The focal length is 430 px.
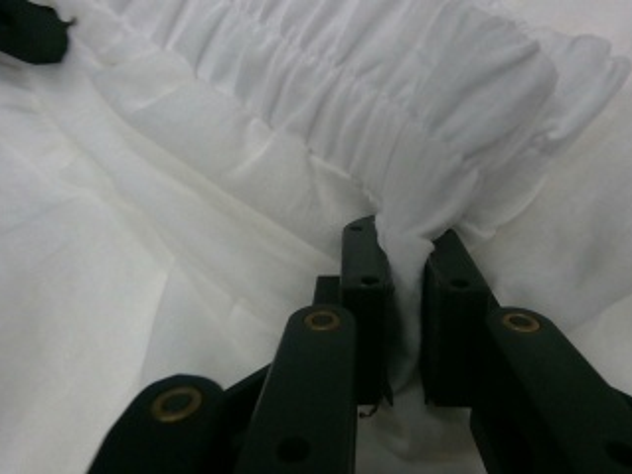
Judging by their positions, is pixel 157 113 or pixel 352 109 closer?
pixel 352 109

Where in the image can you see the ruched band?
[370, 89]

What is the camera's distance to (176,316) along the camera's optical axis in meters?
0.12

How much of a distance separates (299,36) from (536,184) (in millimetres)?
80

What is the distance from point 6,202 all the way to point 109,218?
0.121 ft

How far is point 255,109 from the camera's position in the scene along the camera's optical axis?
139 mm

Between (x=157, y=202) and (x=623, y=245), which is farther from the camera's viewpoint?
(x=157, y=202)

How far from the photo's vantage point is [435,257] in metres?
0.08

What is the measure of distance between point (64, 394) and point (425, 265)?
98 millimetres

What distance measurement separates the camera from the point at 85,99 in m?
0.17

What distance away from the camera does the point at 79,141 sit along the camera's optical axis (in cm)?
16.3

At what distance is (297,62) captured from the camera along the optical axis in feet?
0.42

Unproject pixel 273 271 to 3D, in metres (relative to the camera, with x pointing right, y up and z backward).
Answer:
(-0.011, -0.010, -0.121)

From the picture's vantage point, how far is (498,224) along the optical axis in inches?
3.98

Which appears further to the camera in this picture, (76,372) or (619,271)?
(76,372)

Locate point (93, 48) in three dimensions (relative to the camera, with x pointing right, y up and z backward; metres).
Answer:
(-0.084, 0.072, -0.170)

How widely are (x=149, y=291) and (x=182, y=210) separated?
2.6 centimetres

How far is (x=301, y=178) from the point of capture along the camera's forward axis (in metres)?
0.12
